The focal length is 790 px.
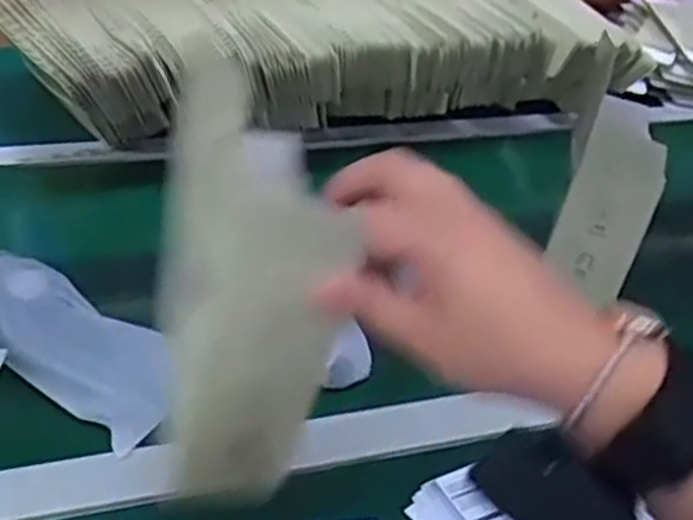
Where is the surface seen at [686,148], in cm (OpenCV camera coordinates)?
(48.9, -16.2, 121.1)

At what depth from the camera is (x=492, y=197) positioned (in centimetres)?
101.4

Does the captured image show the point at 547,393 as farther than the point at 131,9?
No

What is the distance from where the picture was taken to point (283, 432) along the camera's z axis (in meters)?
0.39

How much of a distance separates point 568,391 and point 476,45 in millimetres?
687

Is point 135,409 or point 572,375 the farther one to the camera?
point 135,409

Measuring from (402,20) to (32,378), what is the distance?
2.020 feet

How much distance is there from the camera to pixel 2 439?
0.51 meters

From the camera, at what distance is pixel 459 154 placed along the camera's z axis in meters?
0.97

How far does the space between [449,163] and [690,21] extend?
1.838 feet

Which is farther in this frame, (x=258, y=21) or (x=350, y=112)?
(x=350, y=112)

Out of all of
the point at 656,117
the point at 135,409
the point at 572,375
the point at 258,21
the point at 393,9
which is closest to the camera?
the point at 572,375

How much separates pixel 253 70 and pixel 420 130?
0.25 metres

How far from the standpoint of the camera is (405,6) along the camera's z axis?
975 mm

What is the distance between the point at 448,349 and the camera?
32.7 cm

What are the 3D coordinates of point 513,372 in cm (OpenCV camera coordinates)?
(6.4, 4.4, 31.5)

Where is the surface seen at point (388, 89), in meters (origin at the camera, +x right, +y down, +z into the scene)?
(0.047, -0.199, 0.934)

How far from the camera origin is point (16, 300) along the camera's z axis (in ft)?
1.72

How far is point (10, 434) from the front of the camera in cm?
51.1

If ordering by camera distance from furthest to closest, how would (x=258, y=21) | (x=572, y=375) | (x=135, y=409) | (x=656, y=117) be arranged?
(x=656, y=117) → (x=258, y=21) → (x=135, y=409) → (x=572, y=375)

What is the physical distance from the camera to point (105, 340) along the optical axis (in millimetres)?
538

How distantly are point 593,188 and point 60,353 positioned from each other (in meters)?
0.40

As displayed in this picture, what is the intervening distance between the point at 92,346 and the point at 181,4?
53.1 centimetres
